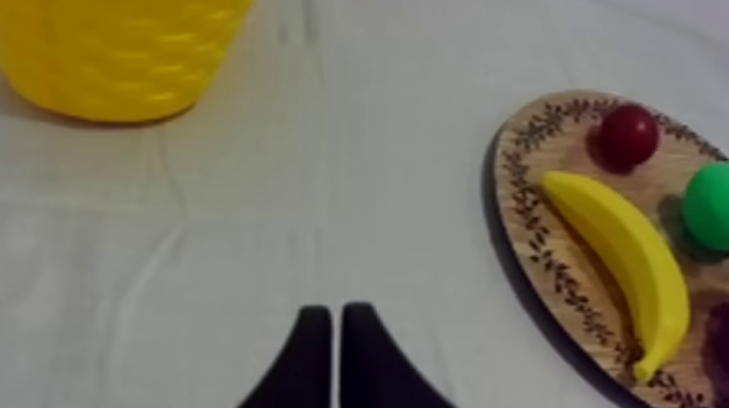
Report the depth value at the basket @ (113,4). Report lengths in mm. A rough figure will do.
312 mm

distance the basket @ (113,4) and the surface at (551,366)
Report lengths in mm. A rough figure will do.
317 mm

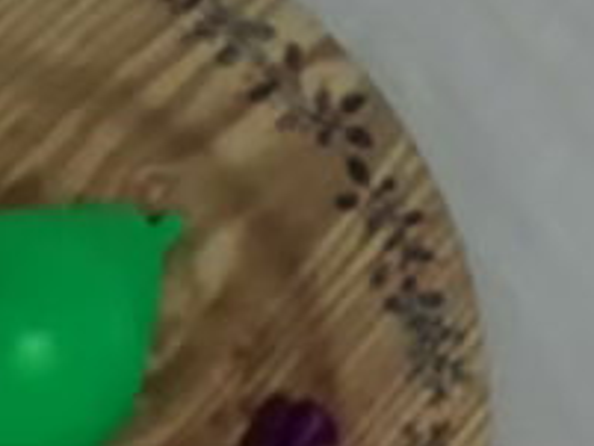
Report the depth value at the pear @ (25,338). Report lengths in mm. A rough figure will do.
267 mm

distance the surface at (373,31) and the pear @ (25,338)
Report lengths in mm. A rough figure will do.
166 mm

